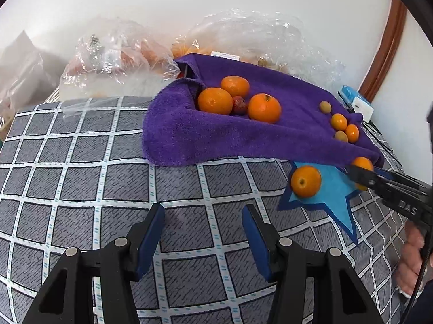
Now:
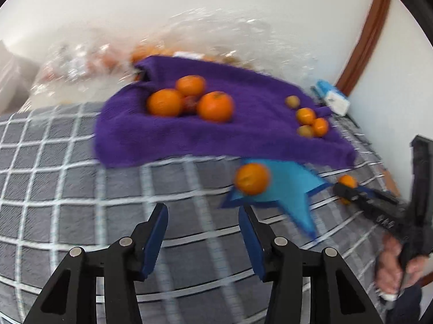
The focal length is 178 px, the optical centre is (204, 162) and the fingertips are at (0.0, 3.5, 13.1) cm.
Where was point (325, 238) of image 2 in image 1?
[362, 240]
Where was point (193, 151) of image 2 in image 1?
[245, 152]
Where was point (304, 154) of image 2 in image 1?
[341, 159]
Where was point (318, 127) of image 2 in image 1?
[351, 133]
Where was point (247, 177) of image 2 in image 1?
[302, 180]
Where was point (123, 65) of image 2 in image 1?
[164, 61]
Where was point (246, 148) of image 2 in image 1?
[293, 151]
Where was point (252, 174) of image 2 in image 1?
[306, 177]
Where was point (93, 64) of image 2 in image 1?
[130, 57]
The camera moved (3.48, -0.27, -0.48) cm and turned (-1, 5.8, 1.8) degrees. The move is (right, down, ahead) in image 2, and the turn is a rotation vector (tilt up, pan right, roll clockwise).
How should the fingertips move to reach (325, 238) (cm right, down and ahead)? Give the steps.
Match in image 1: (362, 240)
Lens distortion: too large to triangulate
Depth ~ 14.5 cm
Right of the camera ~ 13.0 cm
Down from the camera ~ 8.2 cm
From the fingertips = (right, down, depth) - fingertips = (13.0, 8.2, 14.5) - (0.0, 3.5, 13.1) = (13.0, 4.7, 1.4) cm
Between the fingers? no
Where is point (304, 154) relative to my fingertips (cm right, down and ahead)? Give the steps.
Match in image 1: (341, 159)
Lens distortion: too large to triangulate
Depth ~ 20.5 cm
Right of the camera ~ 13.1 cm
Down from the camera ~ -1.1 cm
From the fingertips = (right, down, depth) - fingertips = (13.1, -1.1, 20.5) - (0.0, 3.5, 13.1) = (13.1, -4.6, 7.4) cm
Between the fingers? no
